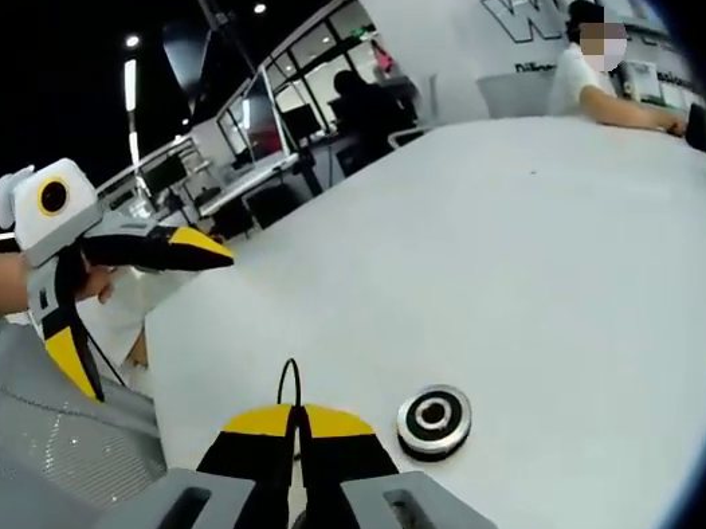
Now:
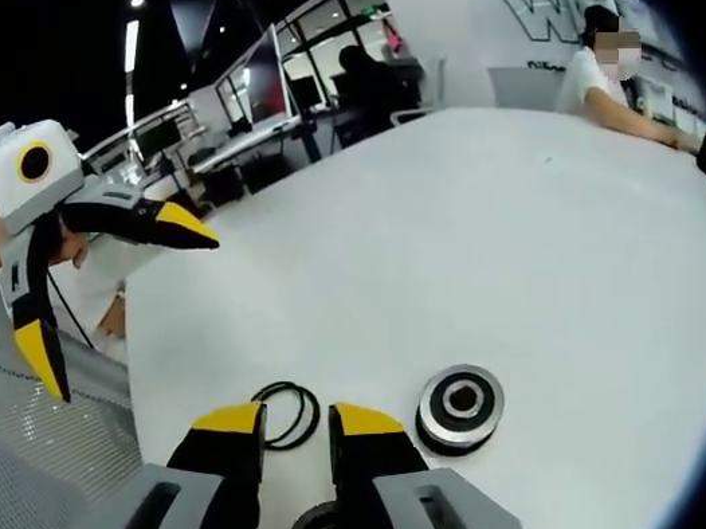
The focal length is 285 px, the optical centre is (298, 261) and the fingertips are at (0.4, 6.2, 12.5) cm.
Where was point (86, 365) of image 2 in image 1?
[114, 397]
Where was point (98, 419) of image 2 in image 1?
[127, 446]
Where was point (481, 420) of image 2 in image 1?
[450, 431]
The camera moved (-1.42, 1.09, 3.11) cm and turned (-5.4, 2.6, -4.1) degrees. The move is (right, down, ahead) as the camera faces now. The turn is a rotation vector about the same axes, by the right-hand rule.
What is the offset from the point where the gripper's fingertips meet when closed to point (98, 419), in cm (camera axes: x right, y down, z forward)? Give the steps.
In image 1: (127, 446)
Lens distortion: too large to triangulate
Estimated depth ≈ 16.5 cm
Right of the camera ≈ -16.5 cm
Down from the camera ≈ 13.0 cm
Offset = (right, down, depth) - fingertips = (-16.5, 13.0, 16.5) - (0.4, 6.2, 12.5) = (-16.9, 6.8, 4.0) cm
Between the fingers? no
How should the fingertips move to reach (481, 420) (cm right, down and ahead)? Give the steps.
In image 1: (450, 431)
Lens distortion: too large to triangulate
Estimated depth ≈ 9.0 cm
Right of the camera ≈ 7.9 cm
Down from the camera ≈ 6.9 cm
Offset = (right, down, depth) - fingertips = (7.9, 6.9, 9.0) - (0.4, 6.2, 12.5) = (7.5, 0.7, -3.5) cm
Between the fingers? no
